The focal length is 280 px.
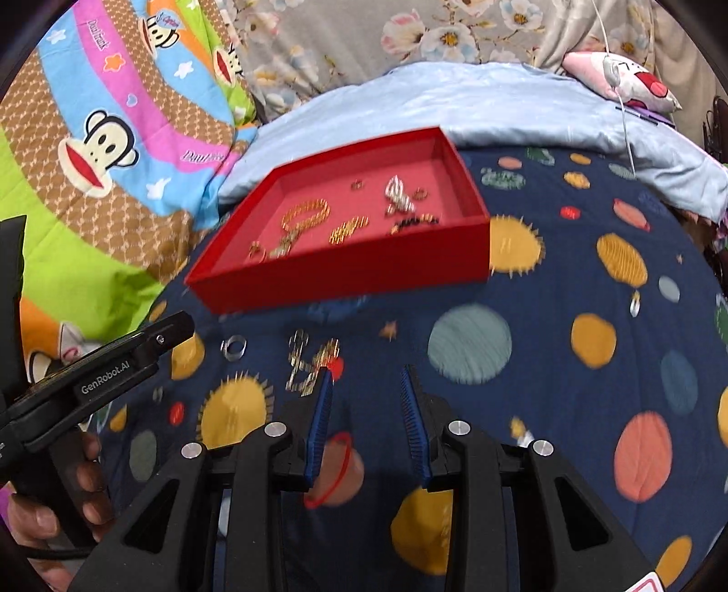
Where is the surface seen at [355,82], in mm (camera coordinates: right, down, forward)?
(-41, -900, 868)

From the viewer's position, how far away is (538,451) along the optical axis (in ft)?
0.20

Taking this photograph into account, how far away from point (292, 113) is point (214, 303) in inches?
34.76

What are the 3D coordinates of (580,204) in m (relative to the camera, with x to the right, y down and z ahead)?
(0.213, -0.101, 0.205)

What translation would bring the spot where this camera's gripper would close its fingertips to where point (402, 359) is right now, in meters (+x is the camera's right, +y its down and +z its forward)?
(0.021, -0.006, 0.033)

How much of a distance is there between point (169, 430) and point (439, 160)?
41.7 centimetres

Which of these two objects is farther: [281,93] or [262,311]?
[281,93]

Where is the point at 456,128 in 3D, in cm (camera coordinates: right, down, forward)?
(12.6, -24.6, 32.0)

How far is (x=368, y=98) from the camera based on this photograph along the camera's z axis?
2.292 feet

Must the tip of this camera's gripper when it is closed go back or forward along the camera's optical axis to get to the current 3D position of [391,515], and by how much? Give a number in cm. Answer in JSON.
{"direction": "back", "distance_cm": 2.2}

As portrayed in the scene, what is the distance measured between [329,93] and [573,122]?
89.6cm

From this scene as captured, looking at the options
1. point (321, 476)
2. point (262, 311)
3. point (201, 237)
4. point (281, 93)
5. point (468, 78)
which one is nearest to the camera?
point (321, 476)

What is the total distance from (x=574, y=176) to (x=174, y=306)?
0.51 metres

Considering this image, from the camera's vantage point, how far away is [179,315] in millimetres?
151

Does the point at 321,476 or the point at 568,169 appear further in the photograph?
the point at 568,169

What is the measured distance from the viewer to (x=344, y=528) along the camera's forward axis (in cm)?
10.7

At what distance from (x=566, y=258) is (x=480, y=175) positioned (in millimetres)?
159

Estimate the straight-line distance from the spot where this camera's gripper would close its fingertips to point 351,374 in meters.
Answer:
0.04

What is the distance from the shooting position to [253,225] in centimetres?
31.1

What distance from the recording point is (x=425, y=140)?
31.1cm

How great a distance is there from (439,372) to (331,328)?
8.0cm

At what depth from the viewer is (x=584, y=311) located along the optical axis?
0.14 m

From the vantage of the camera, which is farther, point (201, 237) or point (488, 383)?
point (201, 237)

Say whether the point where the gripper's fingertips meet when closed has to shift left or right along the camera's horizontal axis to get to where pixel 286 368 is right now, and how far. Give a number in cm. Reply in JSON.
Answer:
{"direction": "left", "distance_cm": 5.4}

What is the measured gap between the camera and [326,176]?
36.2cm

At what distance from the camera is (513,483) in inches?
2.47

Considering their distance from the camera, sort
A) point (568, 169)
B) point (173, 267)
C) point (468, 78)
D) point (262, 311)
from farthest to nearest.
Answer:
point (468, 78), point (173, 267), point (568, 169), point (262, 311)
